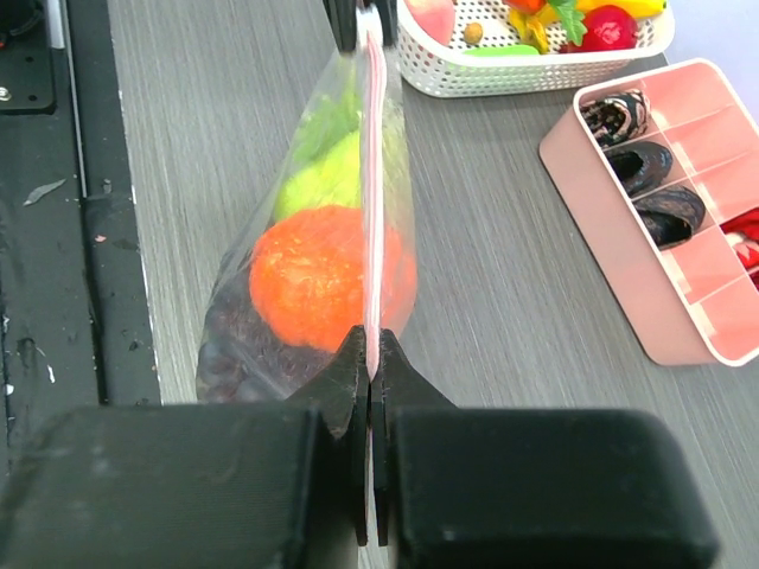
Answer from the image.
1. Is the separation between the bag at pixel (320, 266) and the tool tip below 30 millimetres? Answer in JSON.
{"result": false}
